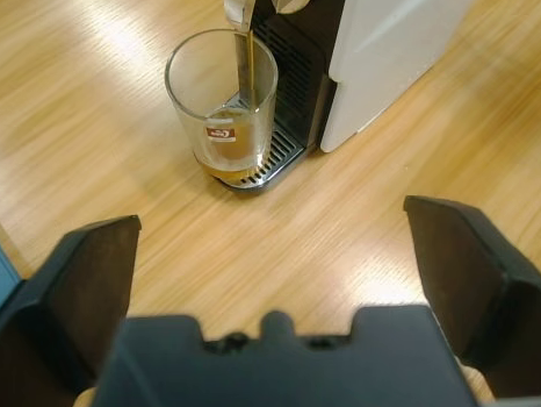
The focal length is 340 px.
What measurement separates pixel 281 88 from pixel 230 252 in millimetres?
137

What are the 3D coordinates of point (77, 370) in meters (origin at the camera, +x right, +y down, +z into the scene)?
(-0.047, 0.040, 0.079)

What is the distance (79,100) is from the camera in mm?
348

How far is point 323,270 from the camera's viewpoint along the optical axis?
0.946 ft

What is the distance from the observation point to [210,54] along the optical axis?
9.99 inches

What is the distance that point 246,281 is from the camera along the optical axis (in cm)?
28.2

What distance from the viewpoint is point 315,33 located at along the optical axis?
0.21 meters

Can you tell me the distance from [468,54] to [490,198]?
0.17m

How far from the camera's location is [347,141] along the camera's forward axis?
0.34 meters

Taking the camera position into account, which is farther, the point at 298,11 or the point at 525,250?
the point at 525,250

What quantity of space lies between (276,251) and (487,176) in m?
0.21

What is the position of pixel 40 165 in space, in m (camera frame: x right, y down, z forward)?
(-0.210, -0.034, 0.317)

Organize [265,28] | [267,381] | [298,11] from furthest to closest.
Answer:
1. [265,28]
2. [298,11]
3. [267,381]

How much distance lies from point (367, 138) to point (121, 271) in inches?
11.34

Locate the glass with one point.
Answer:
(222, 104)

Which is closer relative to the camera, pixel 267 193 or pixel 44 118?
pixel 267 193

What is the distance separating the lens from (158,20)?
15.44 inches

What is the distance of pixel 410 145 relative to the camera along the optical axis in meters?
0.34
